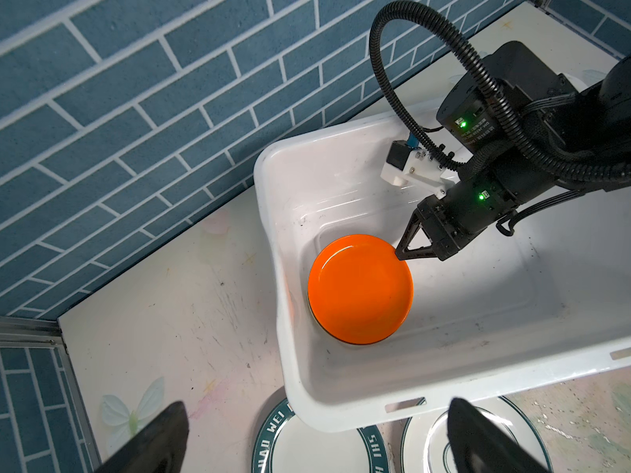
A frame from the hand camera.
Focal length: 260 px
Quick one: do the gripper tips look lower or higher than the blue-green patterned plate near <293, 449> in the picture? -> Higher
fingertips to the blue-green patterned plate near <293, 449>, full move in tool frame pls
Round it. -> 0.03 m to the left / 0.29 m down / 0.16 m forward
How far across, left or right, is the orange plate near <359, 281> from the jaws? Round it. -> 0.07 m to the right
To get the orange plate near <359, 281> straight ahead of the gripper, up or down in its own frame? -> Down
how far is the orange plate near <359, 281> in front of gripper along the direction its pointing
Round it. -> About 0.28 m
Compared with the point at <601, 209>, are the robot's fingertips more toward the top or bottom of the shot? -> Bottom
